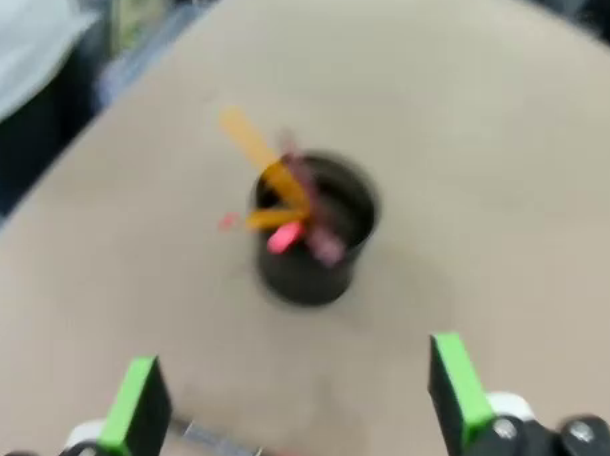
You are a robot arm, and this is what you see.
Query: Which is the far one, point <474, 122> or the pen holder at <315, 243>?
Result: point <474, 122>
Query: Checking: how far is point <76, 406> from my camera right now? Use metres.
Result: 0.324 metres
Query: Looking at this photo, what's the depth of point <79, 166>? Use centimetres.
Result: 42.0 centimetres
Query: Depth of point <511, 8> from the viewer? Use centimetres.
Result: 61.0 centimetres
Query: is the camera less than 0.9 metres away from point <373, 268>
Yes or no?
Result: yes
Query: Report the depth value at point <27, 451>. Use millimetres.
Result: 302 millimetres
